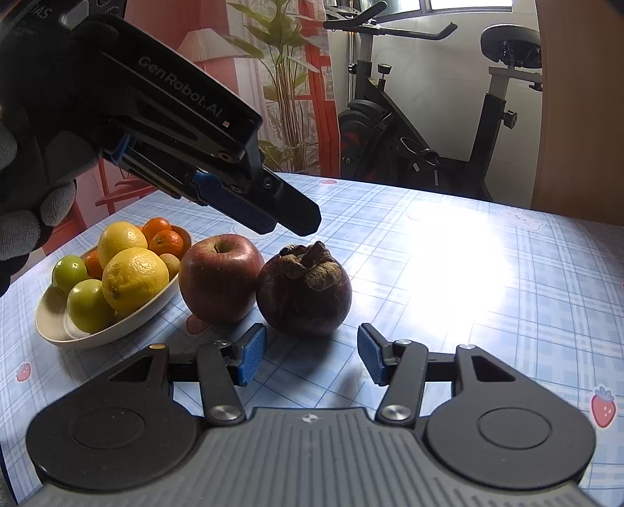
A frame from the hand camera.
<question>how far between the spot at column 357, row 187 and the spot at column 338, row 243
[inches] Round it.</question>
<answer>6 inches</answer>
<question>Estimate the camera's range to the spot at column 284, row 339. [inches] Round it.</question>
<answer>8 inches</answer>
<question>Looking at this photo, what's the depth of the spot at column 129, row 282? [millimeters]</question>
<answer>187 millimeters</answer>
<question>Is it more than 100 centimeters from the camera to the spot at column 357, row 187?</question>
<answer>nope</answer>
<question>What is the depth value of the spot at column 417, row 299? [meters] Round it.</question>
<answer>0.23 meters</answer>
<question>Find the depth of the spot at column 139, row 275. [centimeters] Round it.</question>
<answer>19 centimeters</answer>
